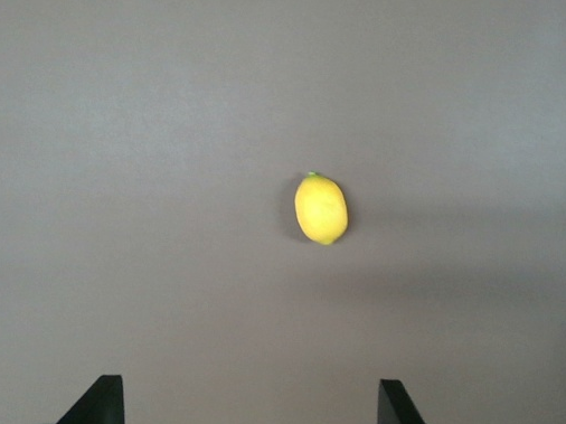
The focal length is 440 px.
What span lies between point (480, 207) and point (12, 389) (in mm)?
718

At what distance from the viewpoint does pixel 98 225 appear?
1.943 ft

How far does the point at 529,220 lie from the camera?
0.578 meters

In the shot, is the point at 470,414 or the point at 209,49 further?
the point at 470,414

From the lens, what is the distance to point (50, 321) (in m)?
0.608

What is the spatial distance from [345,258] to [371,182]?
0.355 feet

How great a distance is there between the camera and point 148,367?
612 mm

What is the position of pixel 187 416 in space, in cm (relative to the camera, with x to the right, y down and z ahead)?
(-14.1, 30.1, 61.8)

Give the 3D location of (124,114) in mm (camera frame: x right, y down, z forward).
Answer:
(-209, -128, 576)

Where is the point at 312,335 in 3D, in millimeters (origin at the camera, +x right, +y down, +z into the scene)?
(42, 173, 601)

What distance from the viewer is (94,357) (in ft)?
2.008

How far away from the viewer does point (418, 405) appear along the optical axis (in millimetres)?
608

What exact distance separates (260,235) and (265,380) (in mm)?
212

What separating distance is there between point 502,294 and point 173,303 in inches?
17.92

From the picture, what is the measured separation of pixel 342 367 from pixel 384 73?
402mm

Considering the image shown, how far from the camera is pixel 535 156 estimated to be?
57.0 centimetres

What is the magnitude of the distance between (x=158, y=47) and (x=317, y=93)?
0.213 meters

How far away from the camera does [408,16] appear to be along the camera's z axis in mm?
556

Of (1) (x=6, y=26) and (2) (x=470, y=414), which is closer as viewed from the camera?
(1) (x=6, y=26)

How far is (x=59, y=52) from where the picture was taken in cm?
56.9
